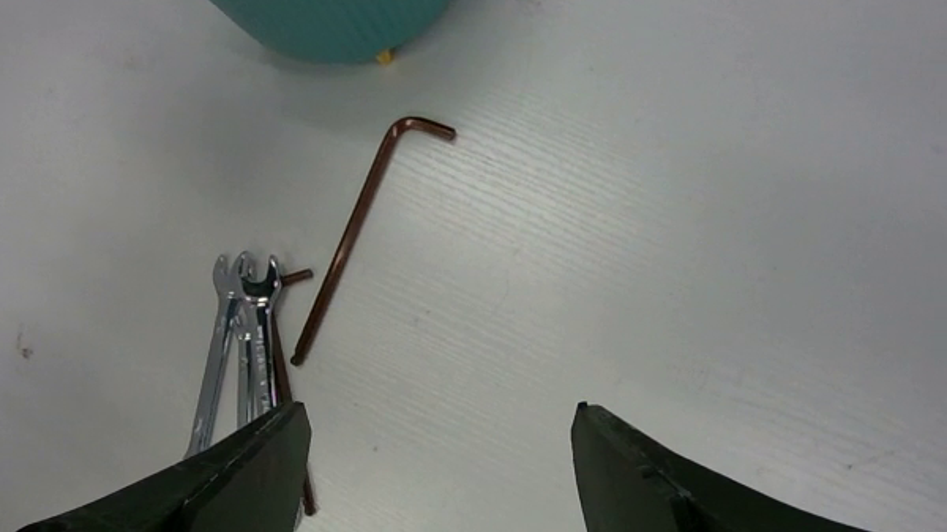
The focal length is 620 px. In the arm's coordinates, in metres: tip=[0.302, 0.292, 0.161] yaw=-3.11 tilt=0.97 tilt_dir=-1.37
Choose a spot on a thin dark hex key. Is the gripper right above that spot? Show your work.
Thin dark hex key: at (407, 123)
Spot straight below the gripper: (521, 403)
Offset right in the picture ≈ -0.055 m
Offset up in the picture ≈ 0.145 m
Picture right, in the arm's axes = (cos(yaw), sin(yaw)) = (cos(-3.11), sin(-3.11)) = (-1.000, -0.032)
Picture up, in the arm's axes = (-sin(yaw), cos(yaw)) = (0.032, -1.000)
Move = offset right · picture right + offset up · picture up = -0.055 · (-1.000, -0.032) + 0.145 · (0.032, -1.000) = (0.060, -0.143) m
Goal = tip + move = (0.302, 0.292) + (0.060, -0.143) = (0.362, 0.149) m
Length of the move = √(0.060² + (-0.143)²) = 0.155 m
Lined up (within 0.02 m)? 0.155 ≥ 0.02, so no
